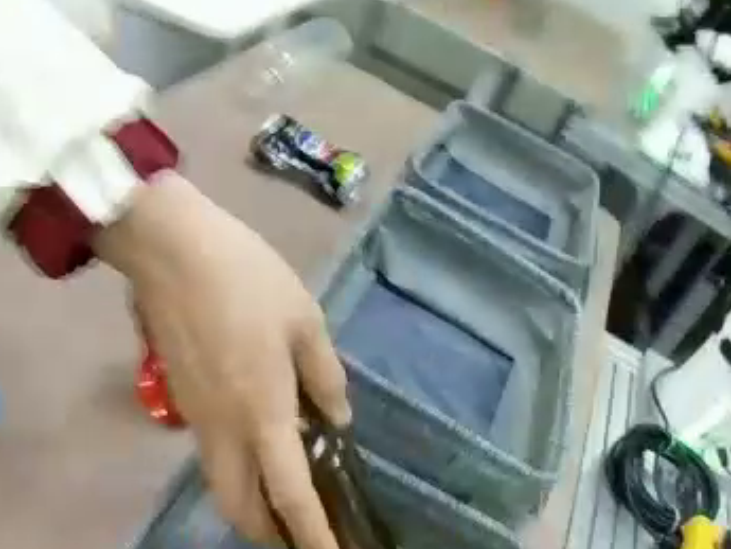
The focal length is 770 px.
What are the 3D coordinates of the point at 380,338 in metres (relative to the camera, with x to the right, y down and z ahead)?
(0.013, 0.057, 0.691)

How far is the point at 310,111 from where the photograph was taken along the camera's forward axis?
1005mm

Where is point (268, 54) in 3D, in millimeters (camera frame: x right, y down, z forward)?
(-140, -322, 1084)

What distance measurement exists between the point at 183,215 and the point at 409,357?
38.3 centimetres

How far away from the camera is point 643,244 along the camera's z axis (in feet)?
8.404

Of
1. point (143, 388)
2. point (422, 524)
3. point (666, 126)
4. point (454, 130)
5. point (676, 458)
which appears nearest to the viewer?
point (422, 524)

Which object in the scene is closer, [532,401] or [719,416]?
[532,401]

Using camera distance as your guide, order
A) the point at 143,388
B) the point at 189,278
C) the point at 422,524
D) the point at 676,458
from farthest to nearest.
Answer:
the point at 676,458 → the point at 143,388 → the point at 422,524 → the point at 189,278

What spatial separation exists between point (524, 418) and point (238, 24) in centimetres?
79.2

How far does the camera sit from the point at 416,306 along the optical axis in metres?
0.749

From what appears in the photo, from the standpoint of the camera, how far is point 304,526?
12.75 inches

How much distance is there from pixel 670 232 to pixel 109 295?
220.5 cm

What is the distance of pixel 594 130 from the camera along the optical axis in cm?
193.4

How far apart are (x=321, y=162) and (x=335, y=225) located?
0.076 metres

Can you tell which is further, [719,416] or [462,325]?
[719,416]

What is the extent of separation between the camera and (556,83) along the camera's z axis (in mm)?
1887

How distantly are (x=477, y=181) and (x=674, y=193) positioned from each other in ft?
3.552

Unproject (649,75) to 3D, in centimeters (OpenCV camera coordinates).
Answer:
(100.6, -73.2, 257.5)

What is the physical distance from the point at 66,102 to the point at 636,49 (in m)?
2.855

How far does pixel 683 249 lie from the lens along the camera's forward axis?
2.413m

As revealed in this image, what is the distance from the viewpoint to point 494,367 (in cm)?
72.6

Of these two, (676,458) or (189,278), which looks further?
(676,458)

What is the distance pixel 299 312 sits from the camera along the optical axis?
0.355 meters
